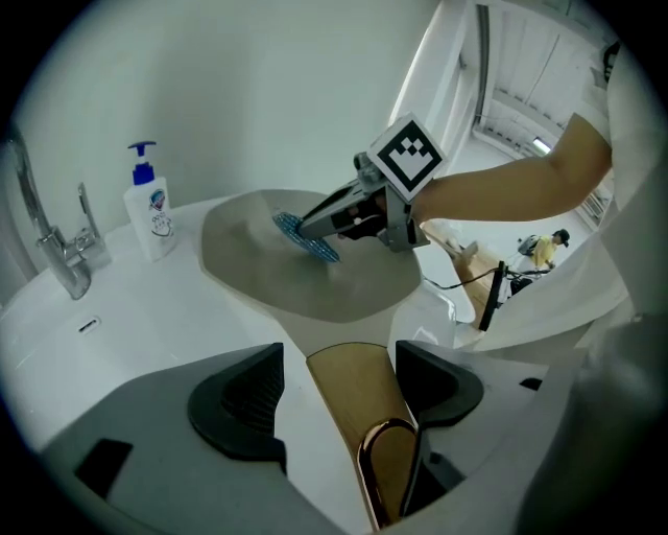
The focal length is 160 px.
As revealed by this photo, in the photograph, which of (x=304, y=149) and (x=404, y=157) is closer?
(x=404, y=157)

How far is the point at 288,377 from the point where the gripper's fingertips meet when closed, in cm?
17.8

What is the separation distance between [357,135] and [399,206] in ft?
2.361

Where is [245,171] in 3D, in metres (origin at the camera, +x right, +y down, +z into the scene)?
(-0.276, -0.286, 0.396)

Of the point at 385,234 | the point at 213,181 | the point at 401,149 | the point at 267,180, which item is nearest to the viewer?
the point at 401,149

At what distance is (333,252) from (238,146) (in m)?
0.417

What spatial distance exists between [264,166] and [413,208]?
1.573 feet

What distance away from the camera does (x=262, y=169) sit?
432 mm

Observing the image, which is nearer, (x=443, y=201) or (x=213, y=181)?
(x=443, y=201)

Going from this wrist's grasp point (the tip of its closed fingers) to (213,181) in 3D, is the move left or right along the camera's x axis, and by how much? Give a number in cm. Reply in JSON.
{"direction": "left", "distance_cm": 34.8}

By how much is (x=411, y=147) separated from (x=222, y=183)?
1.578 ft

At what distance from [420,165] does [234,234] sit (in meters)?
0.262

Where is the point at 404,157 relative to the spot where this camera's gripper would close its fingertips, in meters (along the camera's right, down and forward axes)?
(0.055, -0.156, 0.014)

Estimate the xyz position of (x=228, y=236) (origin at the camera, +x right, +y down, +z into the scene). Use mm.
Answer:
(-160, -44, 203)

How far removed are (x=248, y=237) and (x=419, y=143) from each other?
26.8 cm

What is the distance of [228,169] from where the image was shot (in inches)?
13.83

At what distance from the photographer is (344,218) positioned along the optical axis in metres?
0.178

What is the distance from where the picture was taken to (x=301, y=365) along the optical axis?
8.94 inches

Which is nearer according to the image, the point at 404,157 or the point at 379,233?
the point at 404,157

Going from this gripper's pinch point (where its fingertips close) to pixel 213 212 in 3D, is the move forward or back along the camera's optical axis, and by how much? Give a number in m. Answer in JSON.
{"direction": "forward", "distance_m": 0.071}

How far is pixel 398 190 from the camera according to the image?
142mm

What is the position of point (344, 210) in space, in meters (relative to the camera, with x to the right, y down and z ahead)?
(0.009, -0.063, 0.171)

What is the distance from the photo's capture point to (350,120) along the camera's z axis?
529 millimetres

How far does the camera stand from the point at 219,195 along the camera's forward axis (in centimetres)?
37.4

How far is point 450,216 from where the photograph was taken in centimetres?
17.3

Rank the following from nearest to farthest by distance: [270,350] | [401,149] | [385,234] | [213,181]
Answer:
1. [270,350]
2. [401,149]
3. [385,234]
4. [213,181]

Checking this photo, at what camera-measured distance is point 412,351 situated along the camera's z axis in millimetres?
68
